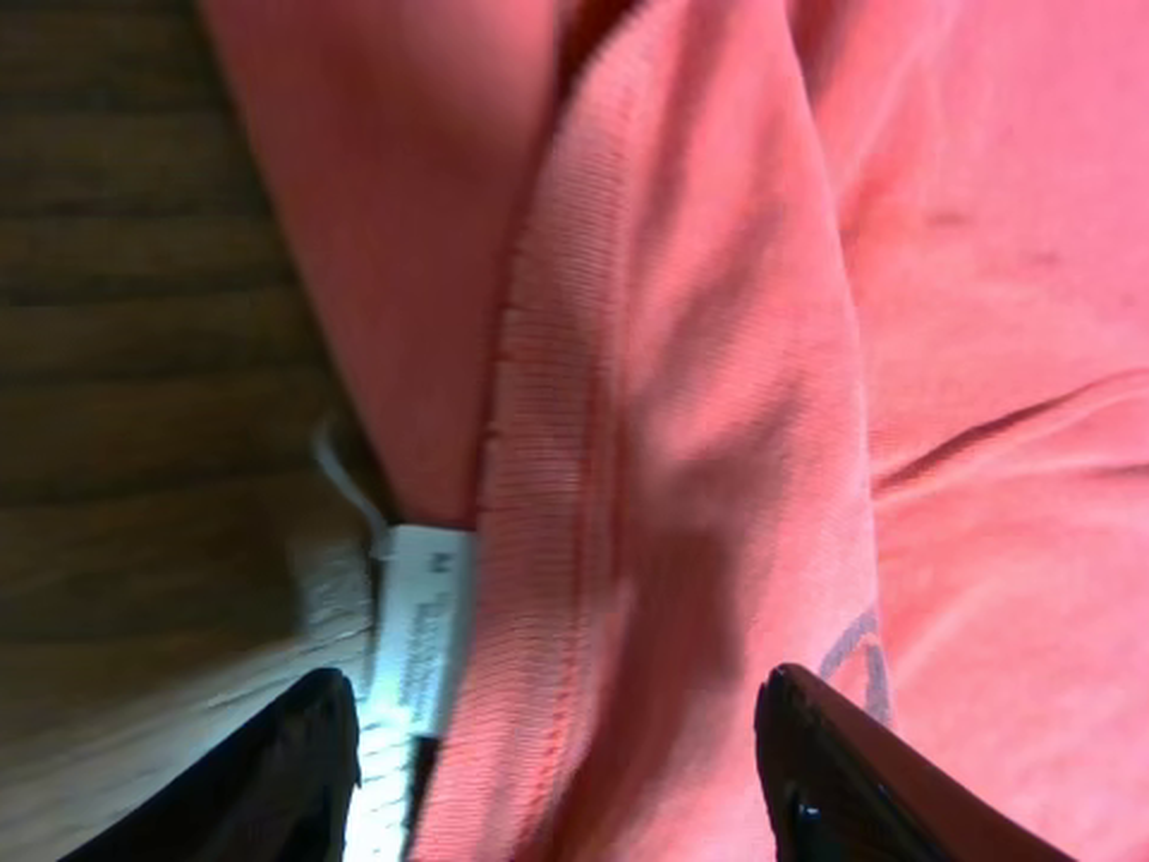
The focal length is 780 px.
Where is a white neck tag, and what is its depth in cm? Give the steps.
Location: (427, 575)
Edges: (382, 625), (467, 637)
Size in the image = √((467 − 382)² + (637 − 625)²) = 86 px
True size ≈ 1.2 cm
Distance = focal length × true size / size in the image = 780 × 1.2 / 86 = 10.9 cm
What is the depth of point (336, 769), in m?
0.088
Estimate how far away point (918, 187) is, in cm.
14.1
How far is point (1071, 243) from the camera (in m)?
0.160
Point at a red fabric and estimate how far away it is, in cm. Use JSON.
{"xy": [800, 276], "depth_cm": 12.2}
